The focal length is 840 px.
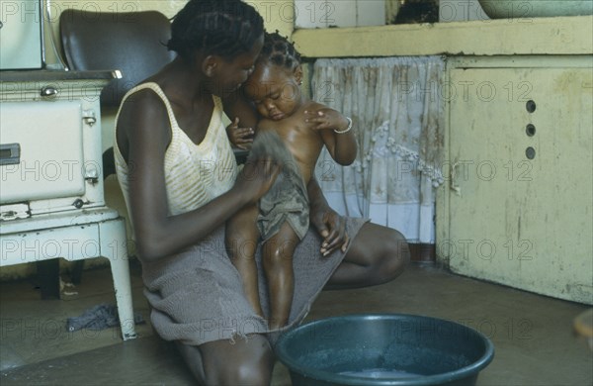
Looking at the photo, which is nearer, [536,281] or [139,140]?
[139,140]

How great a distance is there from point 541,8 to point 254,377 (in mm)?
1880

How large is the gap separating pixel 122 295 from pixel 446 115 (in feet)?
5.35

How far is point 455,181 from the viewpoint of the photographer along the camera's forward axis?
3.62 m

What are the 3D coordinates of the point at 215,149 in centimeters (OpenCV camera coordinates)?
(-25, -13, 257)

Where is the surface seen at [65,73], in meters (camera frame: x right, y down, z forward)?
(-0.73, -0.38, 2.65)

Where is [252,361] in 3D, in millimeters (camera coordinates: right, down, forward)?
(-119, 456, 2264)

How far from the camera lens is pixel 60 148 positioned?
2.68 metres

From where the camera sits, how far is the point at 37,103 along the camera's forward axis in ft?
8.66

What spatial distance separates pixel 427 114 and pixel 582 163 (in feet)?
2.65

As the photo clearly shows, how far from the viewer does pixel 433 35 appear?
3.63 meters

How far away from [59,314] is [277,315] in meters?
1.11

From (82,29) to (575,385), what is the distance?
94.0 inches

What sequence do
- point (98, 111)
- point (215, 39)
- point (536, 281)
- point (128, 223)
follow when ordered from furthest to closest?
point (128, 223) > point (536, 281) > point (98, 111) > point (215, 39)

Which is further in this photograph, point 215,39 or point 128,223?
point 128,223

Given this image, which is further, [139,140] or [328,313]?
[328,313]

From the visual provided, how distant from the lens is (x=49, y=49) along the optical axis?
3.62 meters

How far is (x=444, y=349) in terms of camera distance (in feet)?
7.79

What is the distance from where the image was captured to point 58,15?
3.62 metres

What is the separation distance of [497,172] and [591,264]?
0.54 meters

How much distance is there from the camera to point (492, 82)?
340 cm

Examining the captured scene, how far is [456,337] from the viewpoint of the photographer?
7.64ft

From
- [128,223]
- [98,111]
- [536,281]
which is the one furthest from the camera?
[128,223]
